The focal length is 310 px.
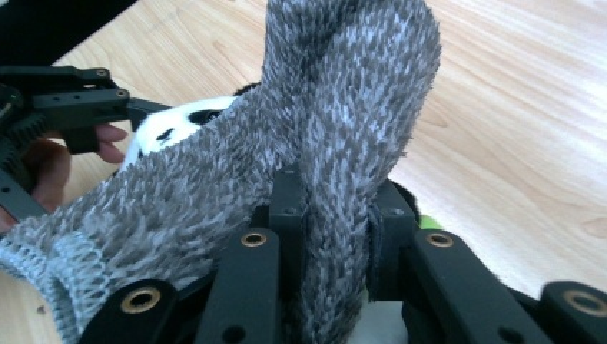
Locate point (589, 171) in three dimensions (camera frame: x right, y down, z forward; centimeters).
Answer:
(17.9, -0.1, 19.2)

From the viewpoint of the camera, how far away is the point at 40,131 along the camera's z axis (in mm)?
172

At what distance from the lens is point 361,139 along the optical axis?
85mm

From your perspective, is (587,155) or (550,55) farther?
(550,55)

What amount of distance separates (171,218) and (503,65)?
0.847 ft

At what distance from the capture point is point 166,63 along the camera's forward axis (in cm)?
33.1

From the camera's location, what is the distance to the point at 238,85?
0.962ft

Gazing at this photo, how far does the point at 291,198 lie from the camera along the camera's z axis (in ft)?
0.280

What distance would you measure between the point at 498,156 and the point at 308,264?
7.28 inches

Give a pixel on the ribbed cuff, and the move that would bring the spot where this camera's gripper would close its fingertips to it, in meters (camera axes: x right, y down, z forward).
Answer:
[43,264], offset (-0.081, 0.017, -0.026)

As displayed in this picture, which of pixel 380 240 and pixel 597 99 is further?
pixel 597 99

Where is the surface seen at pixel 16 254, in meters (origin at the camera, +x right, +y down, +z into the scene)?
(-0.083, 0.024, 0.090)

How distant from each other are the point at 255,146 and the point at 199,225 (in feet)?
0.113

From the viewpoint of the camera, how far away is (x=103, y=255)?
83mm

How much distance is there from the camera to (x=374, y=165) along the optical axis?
8.4cm

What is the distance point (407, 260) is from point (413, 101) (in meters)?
0.045

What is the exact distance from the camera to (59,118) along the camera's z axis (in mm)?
180

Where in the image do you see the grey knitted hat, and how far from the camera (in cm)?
[344, 129], 8.6 cm

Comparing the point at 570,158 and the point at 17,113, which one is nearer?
the point at 17,113
